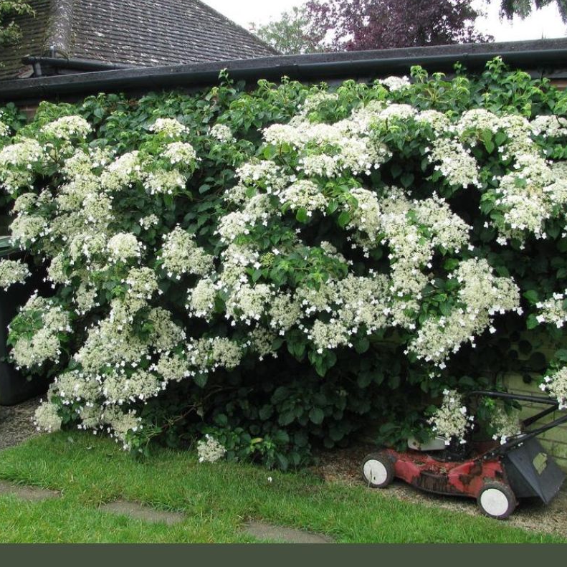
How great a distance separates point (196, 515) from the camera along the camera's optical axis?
12.1 feet

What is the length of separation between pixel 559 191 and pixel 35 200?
3.66 meters

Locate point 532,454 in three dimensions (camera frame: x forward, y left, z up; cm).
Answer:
(402, -142, -98)

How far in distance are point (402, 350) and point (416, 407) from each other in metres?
0.37

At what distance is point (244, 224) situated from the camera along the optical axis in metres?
3.81

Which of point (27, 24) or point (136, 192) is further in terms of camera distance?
point (27, 24)

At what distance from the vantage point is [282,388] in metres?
4.45

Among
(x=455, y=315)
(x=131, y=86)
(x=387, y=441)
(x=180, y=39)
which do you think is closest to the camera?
(x=455, y=315)

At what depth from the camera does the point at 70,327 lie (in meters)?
4.87

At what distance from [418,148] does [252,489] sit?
7.13 feet

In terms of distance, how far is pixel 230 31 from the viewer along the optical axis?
14637 millimetres

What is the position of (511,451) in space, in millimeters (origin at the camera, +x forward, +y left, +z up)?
(3899, -1263, -933)

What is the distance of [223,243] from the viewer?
413 centimetres

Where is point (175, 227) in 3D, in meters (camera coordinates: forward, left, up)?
(4.43, 0.70, 0.37)

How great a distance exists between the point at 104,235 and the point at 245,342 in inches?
46.5

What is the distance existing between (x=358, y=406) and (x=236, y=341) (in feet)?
2.97

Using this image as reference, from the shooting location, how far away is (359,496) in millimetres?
3998

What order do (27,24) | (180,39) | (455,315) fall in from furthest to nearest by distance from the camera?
1. (180,39)
2. (27,24)
3. (455,315)

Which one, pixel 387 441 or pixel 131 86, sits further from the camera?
pixel 131 86

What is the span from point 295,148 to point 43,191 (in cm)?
230

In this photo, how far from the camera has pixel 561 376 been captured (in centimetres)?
365

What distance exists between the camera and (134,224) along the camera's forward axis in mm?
4455

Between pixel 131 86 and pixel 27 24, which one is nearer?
pixel 131 86
